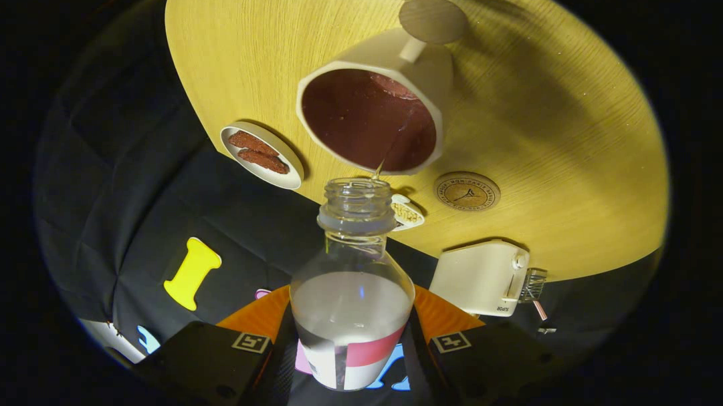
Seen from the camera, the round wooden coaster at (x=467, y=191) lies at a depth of 27.3cm.
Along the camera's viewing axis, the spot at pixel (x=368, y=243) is 9.2cm out.
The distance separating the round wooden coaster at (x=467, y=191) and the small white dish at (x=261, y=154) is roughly 37.2cm.
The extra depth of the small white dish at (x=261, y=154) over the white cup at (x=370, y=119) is 23.5cm.
